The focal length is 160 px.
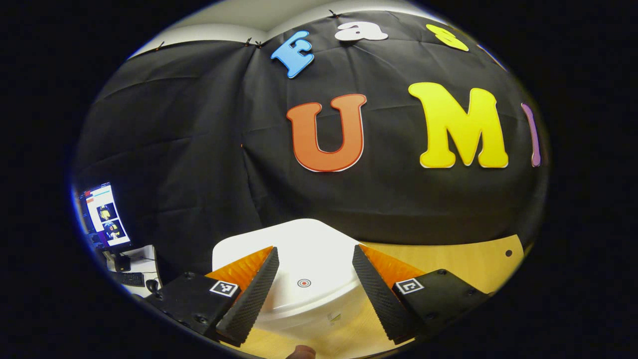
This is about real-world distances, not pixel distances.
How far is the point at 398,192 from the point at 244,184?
2.132 feet

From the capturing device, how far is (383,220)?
0.48 meters

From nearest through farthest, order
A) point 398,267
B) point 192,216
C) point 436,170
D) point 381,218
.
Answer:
point 398,267 < point 436,170 < point 381,218 < point 192,216

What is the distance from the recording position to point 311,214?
2.023 ft

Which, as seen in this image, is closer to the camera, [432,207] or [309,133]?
[432,207]

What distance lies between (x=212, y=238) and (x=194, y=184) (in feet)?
1.02

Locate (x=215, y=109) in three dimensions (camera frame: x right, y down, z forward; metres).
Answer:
(-0.493, -0.396, 0.572)

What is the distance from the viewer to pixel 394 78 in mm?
367

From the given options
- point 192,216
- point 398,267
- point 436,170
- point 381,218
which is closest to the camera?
point 398,267

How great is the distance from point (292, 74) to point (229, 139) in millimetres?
440

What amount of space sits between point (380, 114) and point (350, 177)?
0.24m

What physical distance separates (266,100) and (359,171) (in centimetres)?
54.3

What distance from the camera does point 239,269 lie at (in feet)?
0.31

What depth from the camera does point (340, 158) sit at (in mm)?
501

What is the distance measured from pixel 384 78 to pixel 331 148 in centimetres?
33.7

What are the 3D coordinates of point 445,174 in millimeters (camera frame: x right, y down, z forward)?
(370, -26, 352)

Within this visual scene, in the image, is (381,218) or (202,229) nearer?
(381,218)

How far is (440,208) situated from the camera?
0.38 m

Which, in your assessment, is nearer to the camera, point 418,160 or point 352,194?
point 418,160

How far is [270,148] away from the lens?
2.075 feet

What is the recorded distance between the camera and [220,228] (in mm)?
639

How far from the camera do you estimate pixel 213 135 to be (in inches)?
23.38

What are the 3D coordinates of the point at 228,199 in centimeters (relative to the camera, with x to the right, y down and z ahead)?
(-42.0, 9.1, 66.2)
